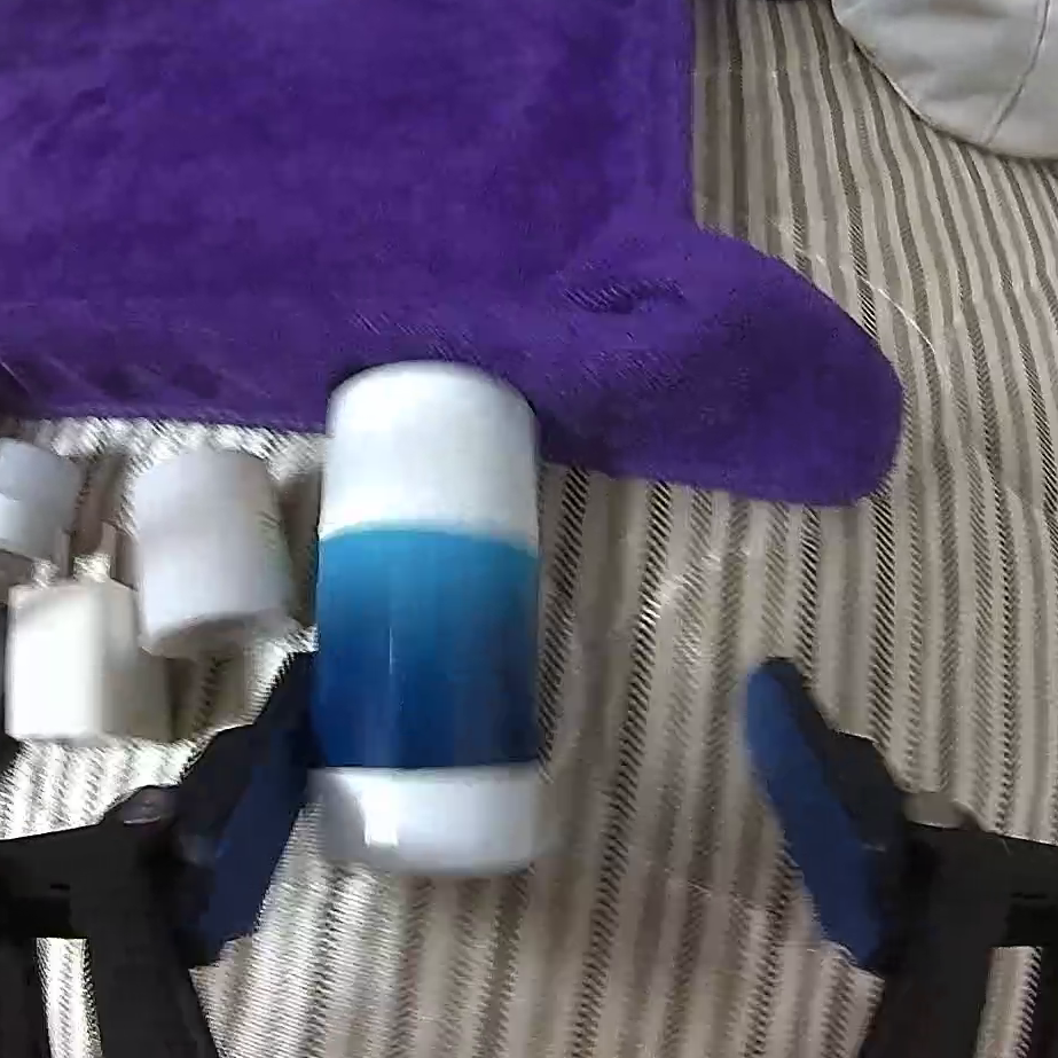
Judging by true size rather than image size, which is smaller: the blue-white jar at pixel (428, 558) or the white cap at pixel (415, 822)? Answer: white cap
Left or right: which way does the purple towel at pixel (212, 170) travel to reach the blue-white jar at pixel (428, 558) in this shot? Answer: right
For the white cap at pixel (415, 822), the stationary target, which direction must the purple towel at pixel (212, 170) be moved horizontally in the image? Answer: right
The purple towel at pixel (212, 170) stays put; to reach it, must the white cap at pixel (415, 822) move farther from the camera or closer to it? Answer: farther
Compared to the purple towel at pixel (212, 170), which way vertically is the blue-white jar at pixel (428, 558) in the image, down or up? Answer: down
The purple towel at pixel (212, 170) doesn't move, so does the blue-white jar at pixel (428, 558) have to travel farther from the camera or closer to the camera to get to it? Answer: farther
